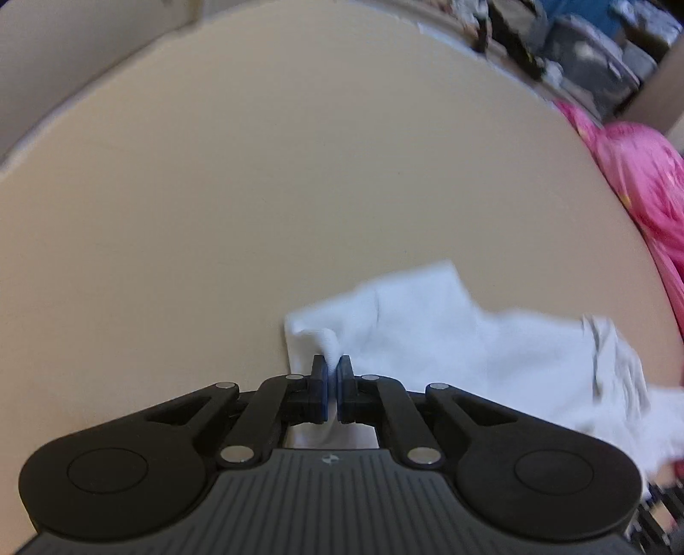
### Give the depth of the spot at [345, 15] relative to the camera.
617 millimetres.

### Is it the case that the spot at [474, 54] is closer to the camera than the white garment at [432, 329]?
No.

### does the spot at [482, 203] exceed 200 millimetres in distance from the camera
Yes.

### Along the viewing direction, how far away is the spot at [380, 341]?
183 millimetres.

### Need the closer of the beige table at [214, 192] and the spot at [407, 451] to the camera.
The spot at [407, 451].

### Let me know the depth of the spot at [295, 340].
173 millimetres.

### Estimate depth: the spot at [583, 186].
517 millimetres.

